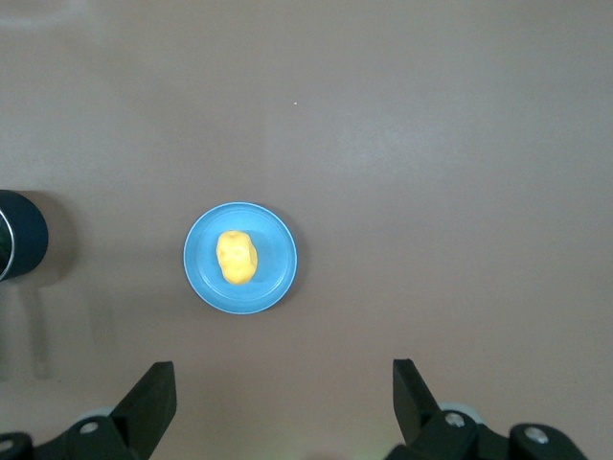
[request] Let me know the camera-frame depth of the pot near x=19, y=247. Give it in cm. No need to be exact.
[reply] 60 cm
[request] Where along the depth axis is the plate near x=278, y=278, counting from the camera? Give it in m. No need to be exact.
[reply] 0.65 m
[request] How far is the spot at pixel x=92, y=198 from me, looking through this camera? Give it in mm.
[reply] 656 mm
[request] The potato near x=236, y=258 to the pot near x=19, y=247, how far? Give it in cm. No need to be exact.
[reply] 35 cm
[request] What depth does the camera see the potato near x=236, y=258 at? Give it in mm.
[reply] 605 mm
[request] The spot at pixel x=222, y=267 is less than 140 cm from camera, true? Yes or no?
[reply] yes
